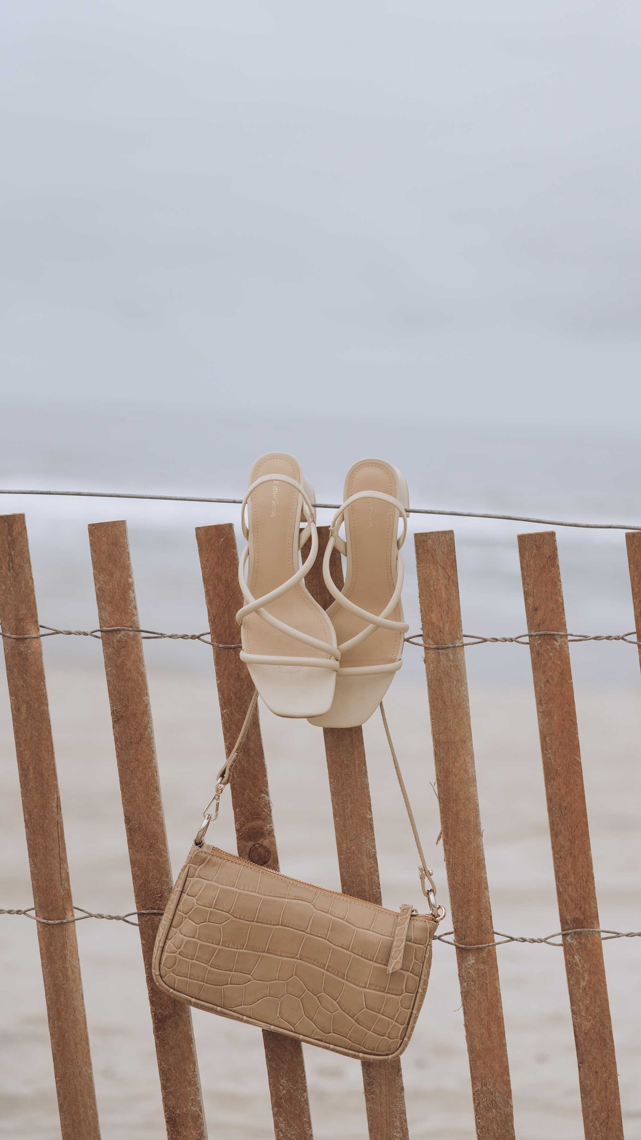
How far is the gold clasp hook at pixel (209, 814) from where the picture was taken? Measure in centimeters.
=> 113.5 centimeters.
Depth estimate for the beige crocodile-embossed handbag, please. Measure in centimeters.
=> 105.1 centimeters.
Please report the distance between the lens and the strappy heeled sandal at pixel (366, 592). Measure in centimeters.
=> 105.5 centimeters.
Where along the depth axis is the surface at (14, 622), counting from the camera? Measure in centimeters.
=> 114.1 centimeters.
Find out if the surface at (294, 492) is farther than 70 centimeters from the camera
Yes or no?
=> Yes.
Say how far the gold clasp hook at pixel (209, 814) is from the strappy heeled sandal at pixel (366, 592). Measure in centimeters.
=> 26.5 centimeters.
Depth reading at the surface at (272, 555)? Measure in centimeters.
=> 103.9 centimeters.
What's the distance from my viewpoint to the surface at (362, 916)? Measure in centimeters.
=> 105.5 centimeters.
